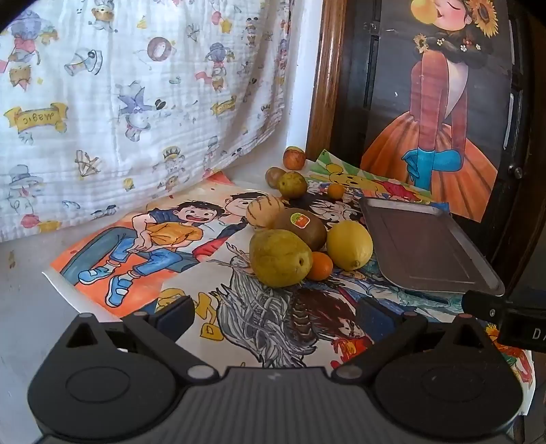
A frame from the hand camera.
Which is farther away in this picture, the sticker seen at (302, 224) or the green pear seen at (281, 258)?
The sticker.
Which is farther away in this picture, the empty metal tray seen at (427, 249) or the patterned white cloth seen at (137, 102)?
The empty metal tray.
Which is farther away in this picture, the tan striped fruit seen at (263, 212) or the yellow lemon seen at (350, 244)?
The tan striped fruit.
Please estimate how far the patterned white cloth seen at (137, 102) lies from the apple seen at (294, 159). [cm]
49.0 cm.
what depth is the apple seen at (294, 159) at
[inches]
26.4 in.
